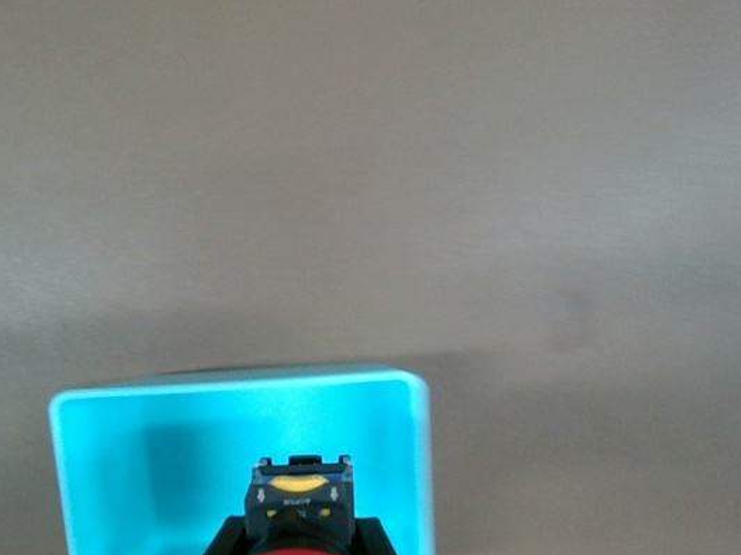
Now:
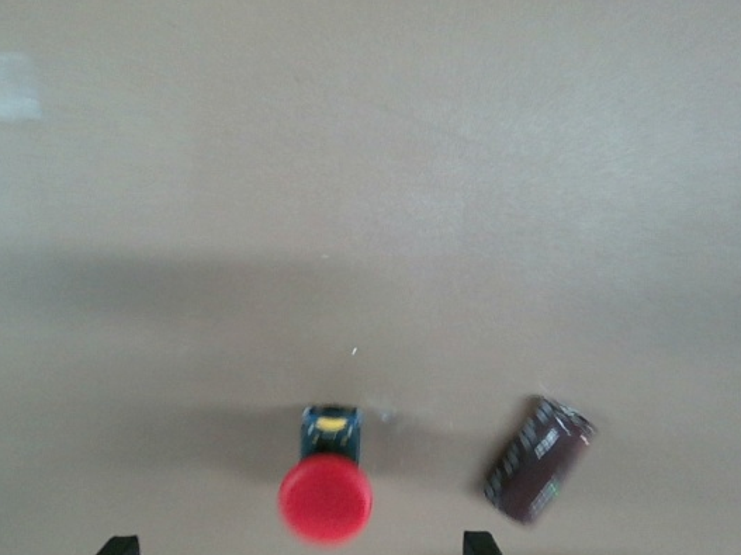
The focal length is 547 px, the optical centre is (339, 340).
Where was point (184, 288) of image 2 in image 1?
[740, 483]
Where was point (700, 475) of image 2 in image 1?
out of view
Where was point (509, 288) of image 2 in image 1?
out of view
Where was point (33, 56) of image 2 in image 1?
[594, 293]
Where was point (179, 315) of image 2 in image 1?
[735, 509]
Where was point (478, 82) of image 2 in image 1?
out of view
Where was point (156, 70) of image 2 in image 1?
[711, 288]
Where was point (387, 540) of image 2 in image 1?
out of view
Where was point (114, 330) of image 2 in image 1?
[670, 534]
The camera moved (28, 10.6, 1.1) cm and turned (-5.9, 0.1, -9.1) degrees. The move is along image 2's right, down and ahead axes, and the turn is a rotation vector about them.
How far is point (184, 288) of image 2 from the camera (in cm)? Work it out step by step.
Match in image 1: (740, 483)
Lens distortion: small
Without the rotation = (740, 483) rotated by (5.9, -0.1, 9.1) degrees = (705, 484)
Disparity in x = 705 - 184 = 521 px
Pixels from centre = 705 - 339 = 366 px
Depth = (focal length · move right - pixels from centre · move ahead) / disparity = (547 · 28 - 366 · 1.1) / 521 = (15316 - 402.6) / 521 = 14913.4 / 521 = 28.6 cm
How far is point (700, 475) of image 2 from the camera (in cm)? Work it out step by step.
Match in image 1: out of view, so can't triangulate
Depth by eye ≈ 30.0 cm
